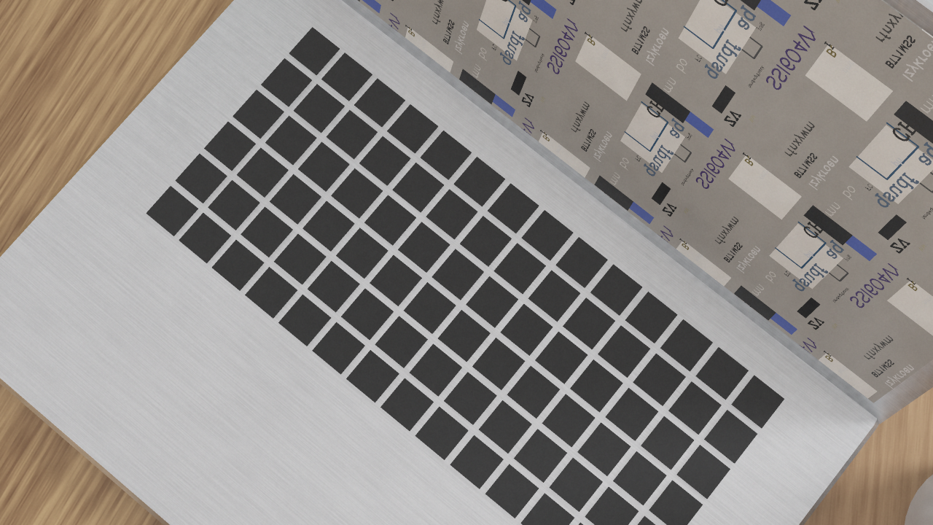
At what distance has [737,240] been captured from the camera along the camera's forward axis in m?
0.57

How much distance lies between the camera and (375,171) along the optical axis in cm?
61.4

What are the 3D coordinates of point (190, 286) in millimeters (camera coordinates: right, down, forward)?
(-119, 11, 604)

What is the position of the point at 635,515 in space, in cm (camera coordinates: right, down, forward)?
(7.0, 10.5, 58.3)

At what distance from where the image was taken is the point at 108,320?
0.60 metres

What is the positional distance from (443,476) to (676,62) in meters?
0.20

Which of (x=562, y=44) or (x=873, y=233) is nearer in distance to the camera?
(x=873, y=233)

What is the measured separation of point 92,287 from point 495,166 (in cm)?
18.2

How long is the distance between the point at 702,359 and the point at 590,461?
6.5cm

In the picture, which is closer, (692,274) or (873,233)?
(873,233)

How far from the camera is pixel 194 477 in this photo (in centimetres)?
58.7

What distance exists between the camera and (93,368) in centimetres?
59.6

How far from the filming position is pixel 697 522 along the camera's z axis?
22.98 inches

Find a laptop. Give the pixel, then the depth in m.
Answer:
(493, 263), 0.607 m

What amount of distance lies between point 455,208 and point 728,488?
16.6 centimetres

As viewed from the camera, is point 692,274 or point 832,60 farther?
point 692,274

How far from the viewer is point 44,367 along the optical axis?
0.60 m

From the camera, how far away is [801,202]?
0.52 m
